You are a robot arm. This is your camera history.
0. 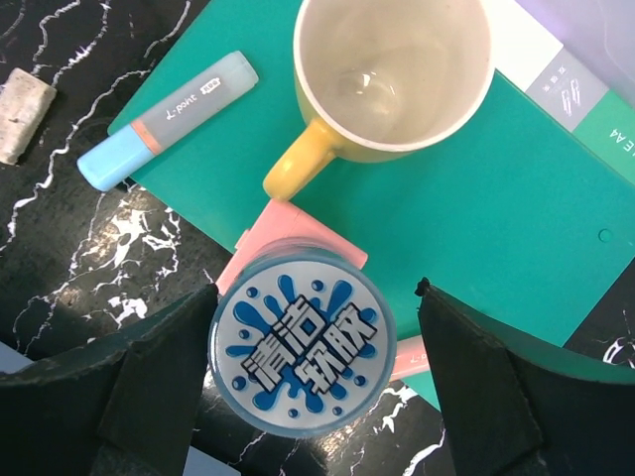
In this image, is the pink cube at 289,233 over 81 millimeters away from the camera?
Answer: Yes
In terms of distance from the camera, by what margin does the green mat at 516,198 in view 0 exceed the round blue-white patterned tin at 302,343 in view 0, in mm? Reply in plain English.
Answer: Along the optical axis, the green mat at 516,198 in view 0 is offset behind the round blue-white patterned tin at 302,343 in view 0 by 130 millimeters.
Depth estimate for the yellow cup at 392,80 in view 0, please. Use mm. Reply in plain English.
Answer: The camera's distance to the yellow cup at 392,80 in view 0 comes out to 238 millimeters.
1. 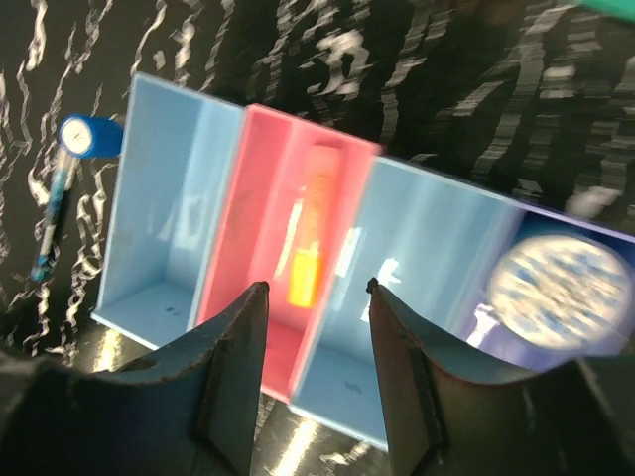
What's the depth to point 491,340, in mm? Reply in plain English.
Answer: In camera coordinates, point 491,340 has a depth of 281 millimeters.
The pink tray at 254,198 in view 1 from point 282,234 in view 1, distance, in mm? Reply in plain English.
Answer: The 3D distance between the pink tray at 254,198 in view 1 and point 282,234 in view 1 comes to 45 millimeters.
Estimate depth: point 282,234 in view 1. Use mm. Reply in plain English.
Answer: The distance between the lens and point 282,234 in view 1 is 298 millimeters.
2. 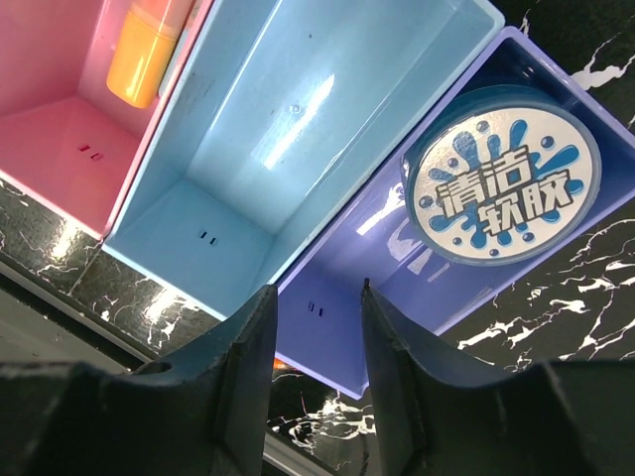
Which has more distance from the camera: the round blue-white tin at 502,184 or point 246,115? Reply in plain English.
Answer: Comparing how far point 246,115 and the round blue-white tin at 502,184 are from the camera, the farther is point 246,115.
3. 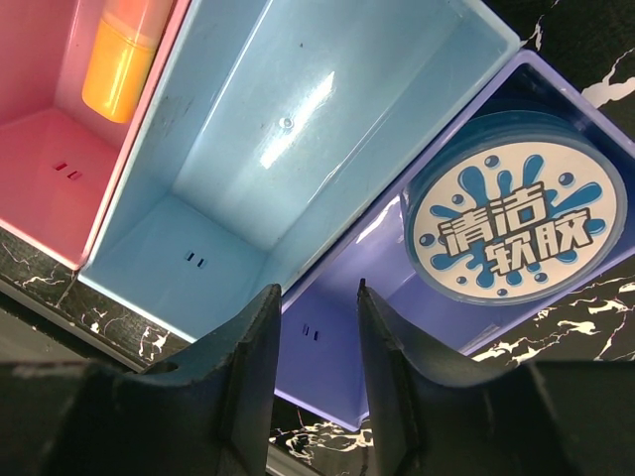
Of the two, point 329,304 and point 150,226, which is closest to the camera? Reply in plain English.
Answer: For point 329,304 versus point 150,226, closer to the camera is point 150,226.
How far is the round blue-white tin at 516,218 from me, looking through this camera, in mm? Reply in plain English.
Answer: Along the camera's viewing axis, the round blue-white tin at 516,218 is 117 millimeters out.
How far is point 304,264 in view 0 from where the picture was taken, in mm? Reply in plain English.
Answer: Point 304,264 in view 0 appears at a camera distance of 126 millimeters.
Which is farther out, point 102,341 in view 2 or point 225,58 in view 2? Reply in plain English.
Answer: Given point 102,341 in view 2 and point 225,58 in view 2, the farther one from the lens is point 102,341 in view 2.
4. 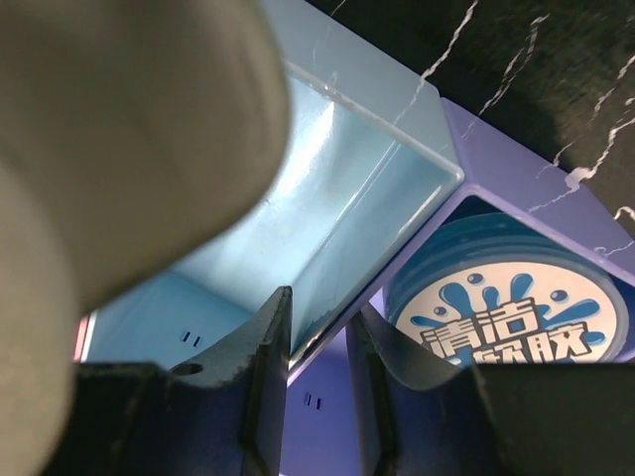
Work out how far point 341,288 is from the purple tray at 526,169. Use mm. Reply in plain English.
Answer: A straight line from point 341,288 to the purple tray at 526,169 would be 74 millimeters long.
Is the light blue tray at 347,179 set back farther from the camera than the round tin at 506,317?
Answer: Yes
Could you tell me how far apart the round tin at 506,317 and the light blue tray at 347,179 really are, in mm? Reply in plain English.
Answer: A straight line from the round tin at 506,317 to the light blue tray at 347,179 would be 85 millimeters long.
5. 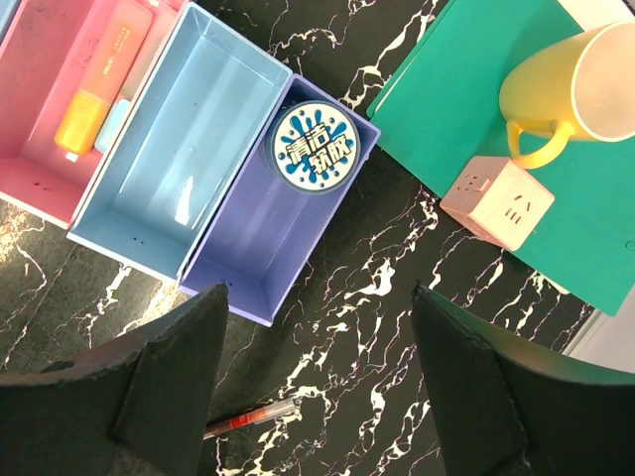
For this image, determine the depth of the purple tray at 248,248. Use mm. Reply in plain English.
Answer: Along the camera's viewing axis, the purple tray at 248,248 is 351 millimeters out.
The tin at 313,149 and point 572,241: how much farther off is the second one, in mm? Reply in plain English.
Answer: Subtracting the depth of the tin at 313,149 from that of point 572,241 gives 131 millimeters.
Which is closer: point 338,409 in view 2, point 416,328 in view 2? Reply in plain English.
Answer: In the comparison between point 338,409 in view 2 and point 416,328 in view 2, the closer to the camera is point 416,328 in view 2.
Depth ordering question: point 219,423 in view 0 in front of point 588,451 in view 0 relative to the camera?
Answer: No
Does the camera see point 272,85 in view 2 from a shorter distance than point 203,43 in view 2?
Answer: No
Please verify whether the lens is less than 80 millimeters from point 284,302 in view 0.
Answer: No
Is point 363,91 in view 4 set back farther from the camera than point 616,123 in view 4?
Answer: No
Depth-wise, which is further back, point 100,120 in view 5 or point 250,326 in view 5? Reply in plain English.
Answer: Between point 250,326 in view 5 and point 100,120 in view 5, the one that lies farther from the camera is point 250,326 in view 5.
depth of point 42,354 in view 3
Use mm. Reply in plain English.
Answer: Relative to the camera, point 42,354 in view 3 sits at a depth of 350 millimeters.
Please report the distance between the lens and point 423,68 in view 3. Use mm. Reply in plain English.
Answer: The camera is separated from point 423,68 in view 3 by 162 millimeters.
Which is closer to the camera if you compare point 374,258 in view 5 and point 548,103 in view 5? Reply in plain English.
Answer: The nearer to the camera, of point 374,258 in view 5 and point 548,103 in view 5, is point 548,103 in view 5.
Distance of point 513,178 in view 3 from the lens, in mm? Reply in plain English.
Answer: As far as I can tell, point 513,178 in view 3 is 110 millimeters from the camera.
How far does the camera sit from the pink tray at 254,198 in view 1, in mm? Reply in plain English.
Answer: The z-distance from the camera to the pink tray at 254,198 in view 1 is 263 millimeters.
